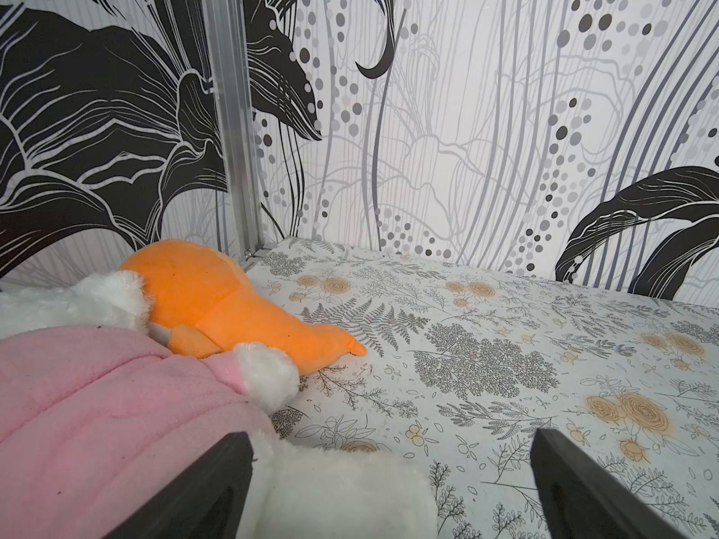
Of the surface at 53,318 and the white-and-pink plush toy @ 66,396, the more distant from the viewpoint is the surface at 53,318.
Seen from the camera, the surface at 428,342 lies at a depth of 0.34 metres.
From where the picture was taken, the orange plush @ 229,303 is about 0.27 metres away.
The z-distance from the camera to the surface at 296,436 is 0.24 metres.
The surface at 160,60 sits 0.36 metres from the camera.
